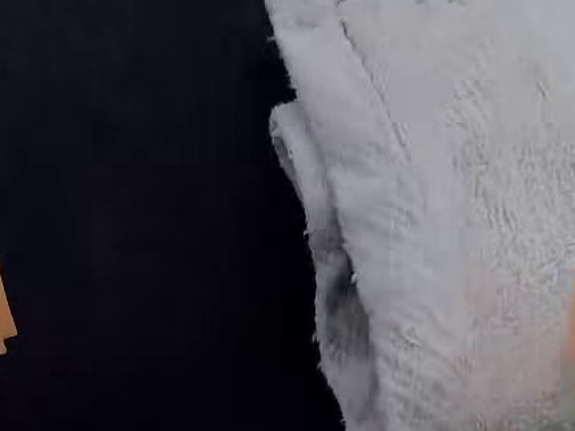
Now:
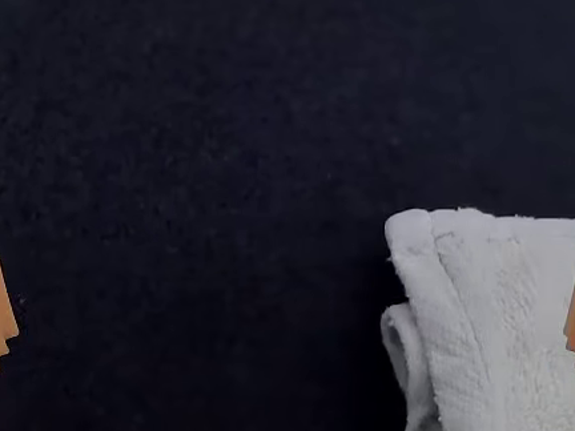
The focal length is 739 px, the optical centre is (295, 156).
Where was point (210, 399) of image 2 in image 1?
[65, 290]
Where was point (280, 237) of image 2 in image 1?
[141, 64]
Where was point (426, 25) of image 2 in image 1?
out of view
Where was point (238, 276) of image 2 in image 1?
[90, 120]
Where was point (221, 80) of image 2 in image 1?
out of view
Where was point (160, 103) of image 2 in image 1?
out of view
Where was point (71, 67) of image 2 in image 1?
out of view
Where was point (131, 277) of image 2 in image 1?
out of view
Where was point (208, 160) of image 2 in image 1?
out of view
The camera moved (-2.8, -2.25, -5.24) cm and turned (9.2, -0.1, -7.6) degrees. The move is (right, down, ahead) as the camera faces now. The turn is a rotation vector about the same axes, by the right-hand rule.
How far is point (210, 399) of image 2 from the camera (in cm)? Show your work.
In image 1: (65, 290)
Lens distortion: too large to triangulate
Estimated depth ~ 18.7 cm
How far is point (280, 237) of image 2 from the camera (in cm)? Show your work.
In image 1: (141, 64)
Lens distortion: small
Without the rotation = (141, 64) rotated by (-9.2, 0.1, 7.6) degrees = (149, 164)
Disparity in x = 149 - 280 = -131 px
Pixels from centre = 149 - 295 = -146 px
Depth = (focal length * move right - pixels from centre * move ahead) / disparity = (739 * (-2.8) - (-146) * (-5.24)) / (-131) = (-2069.2 - 765.04) / (-131) = -2834.24 / (-131) = 21.6 cm
